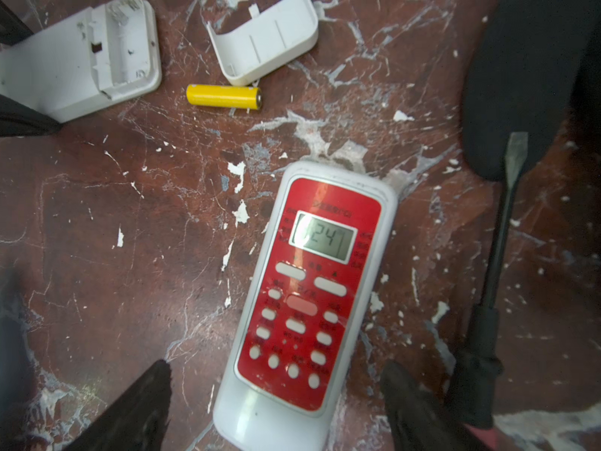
How far is the point at <510, 313> located from the point at <293, 50> in meters? Number only.
0.156

Need the closer of the point at <547, 258> and the point at <191, 177> to the camera.
point at <547, 258>

What's the range from the camera to the point at <293, 50> in meters? Number only.
0.134

How far is the point at <27, 287> from me, looking through this camera in meters? Number only.
0.158

How far do you reckon the point at <547, 258> is from the point at <25, 264> in meters? Number only.
0.305

What is the distance between the camera and the point at <510, 313> in meters? Number only.
0.124

Give the depth of the point at <25, 264> relative to the camera. Measure in meters. Number only.
0.160

